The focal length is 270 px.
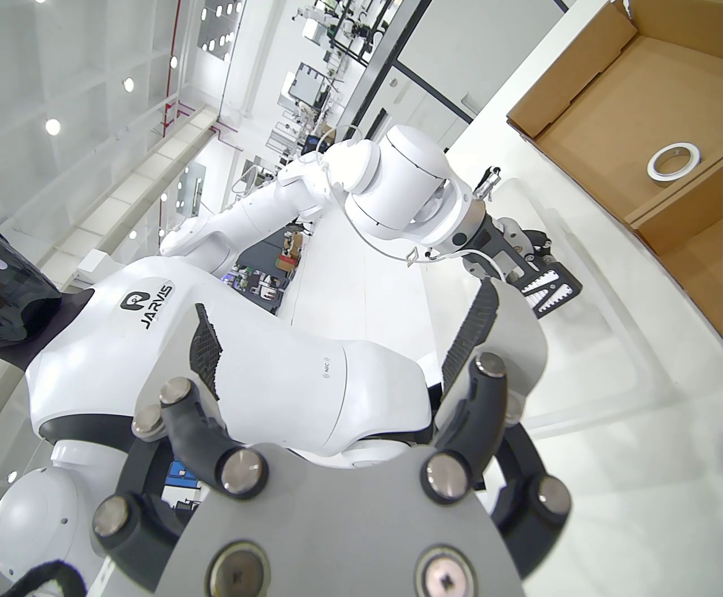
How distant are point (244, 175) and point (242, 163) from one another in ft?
1.60

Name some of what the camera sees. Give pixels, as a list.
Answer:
- white ring (675, 161)

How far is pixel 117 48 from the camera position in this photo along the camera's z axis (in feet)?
11.84

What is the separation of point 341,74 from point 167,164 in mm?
3552

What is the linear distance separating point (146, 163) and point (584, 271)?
6.45m

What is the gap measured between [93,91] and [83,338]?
546.7 cm

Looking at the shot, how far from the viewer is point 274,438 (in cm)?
43.0

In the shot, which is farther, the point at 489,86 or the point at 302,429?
the point at 489,86

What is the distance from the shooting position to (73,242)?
3.99 meters

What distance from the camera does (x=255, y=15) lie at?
424.6 cm

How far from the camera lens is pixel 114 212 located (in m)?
4.34

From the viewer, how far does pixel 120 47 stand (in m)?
3.62

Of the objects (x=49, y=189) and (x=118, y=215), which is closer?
(x=49, y=189)

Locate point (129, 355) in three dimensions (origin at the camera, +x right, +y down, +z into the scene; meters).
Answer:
(-0.263, 0.081, 0.319)

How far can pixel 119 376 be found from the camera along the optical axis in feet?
1.02

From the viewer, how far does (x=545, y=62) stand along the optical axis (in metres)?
0.51

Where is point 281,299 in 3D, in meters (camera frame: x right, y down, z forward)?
(-1.199, 0.214, 4.788)

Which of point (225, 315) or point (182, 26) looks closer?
point (225, 315)
